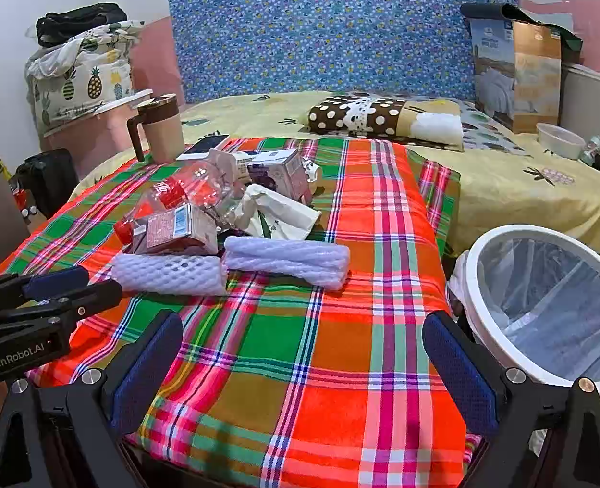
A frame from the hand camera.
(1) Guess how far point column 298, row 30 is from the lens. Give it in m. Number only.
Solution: 1.204
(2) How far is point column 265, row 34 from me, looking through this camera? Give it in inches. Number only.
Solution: 48.6
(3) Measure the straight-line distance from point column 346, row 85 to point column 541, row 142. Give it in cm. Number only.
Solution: 97.6
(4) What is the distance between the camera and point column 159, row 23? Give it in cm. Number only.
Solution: 120.2
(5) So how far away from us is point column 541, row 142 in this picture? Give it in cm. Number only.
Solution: 81.3
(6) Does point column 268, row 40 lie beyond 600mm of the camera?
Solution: Yes
